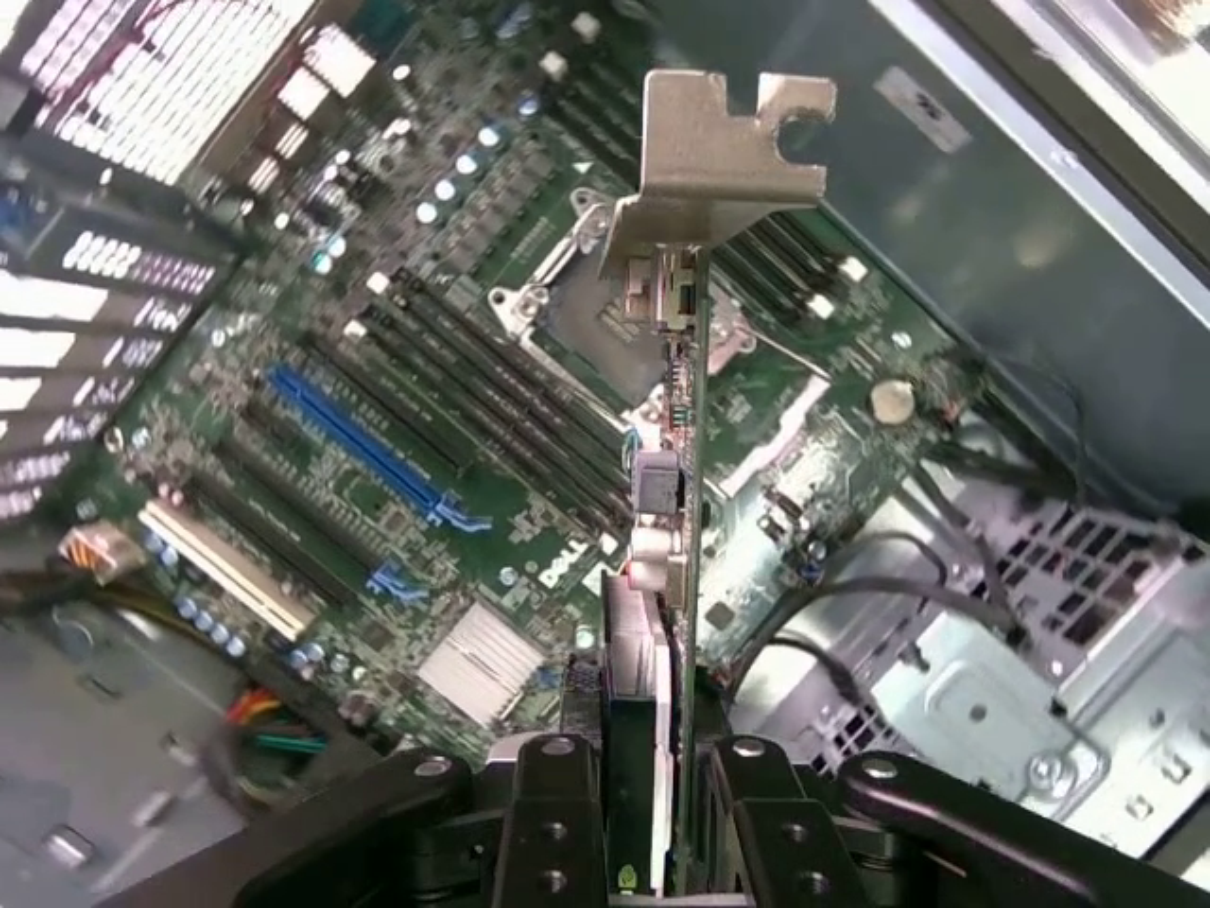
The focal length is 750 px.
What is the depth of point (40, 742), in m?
0.248
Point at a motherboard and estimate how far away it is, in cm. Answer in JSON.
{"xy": [367, 477], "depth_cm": 33.2}
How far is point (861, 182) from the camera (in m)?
0.277
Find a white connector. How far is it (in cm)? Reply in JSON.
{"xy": [191, 538], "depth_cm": 32.2}
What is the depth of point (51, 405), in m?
0.282
